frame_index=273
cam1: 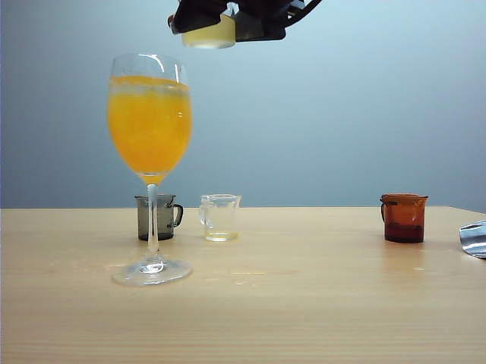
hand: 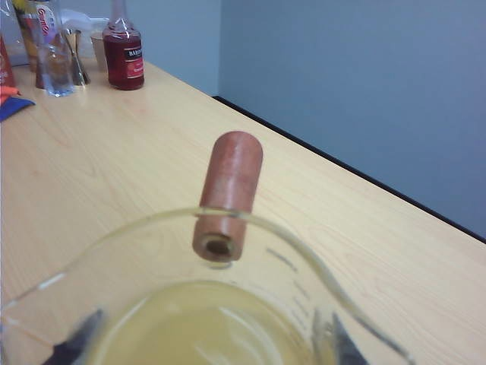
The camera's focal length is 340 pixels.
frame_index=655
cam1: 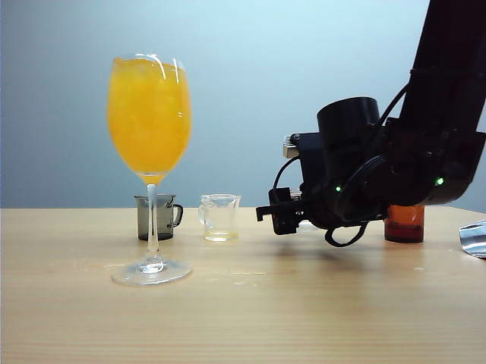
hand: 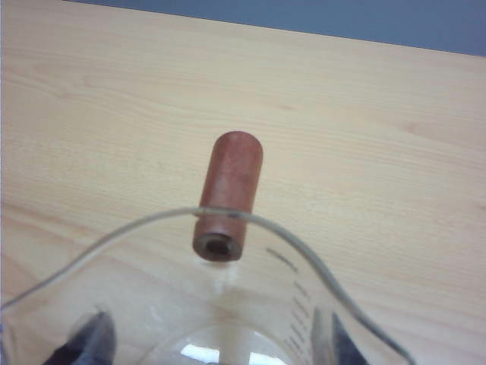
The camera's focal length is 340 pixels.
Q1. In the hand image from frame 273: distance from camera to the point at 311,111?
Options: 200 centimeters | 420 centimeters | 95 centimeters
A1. 200 centimeters

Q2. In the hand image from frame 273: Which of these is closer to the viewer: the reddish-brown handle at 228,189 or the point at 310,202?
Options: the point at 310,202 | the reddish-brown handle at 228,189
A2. the reddish-brown handle at 228,189

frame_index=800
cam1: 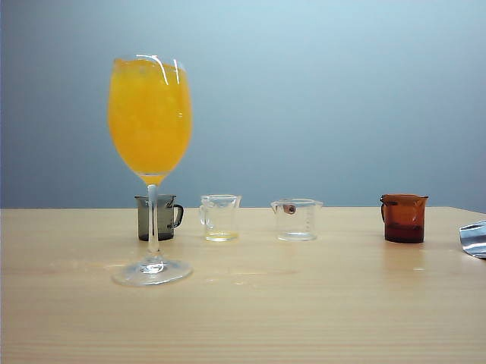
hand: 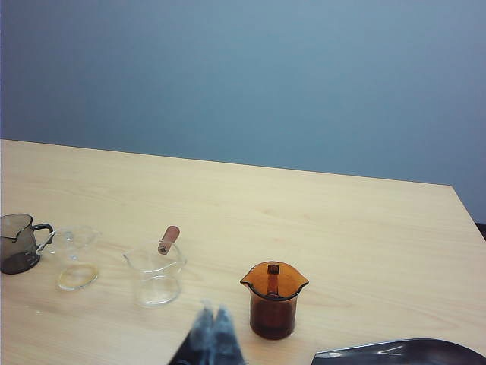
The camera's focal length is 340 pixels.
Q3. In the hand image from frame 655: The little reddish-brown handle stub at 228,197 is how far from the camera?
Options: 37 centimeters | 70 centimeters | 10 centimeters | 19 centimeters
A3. 10 centimeters

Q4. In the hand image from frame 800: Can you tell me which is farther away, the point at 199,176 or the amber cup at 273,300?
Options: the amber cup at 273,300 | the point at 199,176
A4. the point at 199,176

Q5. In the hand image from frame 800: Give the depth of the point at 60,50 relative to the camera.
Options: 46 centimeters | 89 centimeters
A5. 89 centimeters

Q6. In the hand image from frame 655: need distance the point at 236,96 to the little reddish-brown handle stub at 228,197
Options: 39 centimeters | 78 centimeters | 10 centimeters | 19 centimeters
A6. 19 centimeters

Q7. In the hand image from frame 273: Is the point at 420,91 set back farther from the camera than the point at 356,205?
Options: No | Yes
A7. Yes

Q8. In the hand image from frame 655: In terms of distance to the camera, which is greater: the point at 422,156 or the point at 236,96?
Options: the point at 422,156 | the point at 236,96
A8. the point at 236,96

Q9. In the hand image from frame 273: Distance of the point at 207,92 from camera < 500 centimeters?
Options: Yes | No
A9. Yes

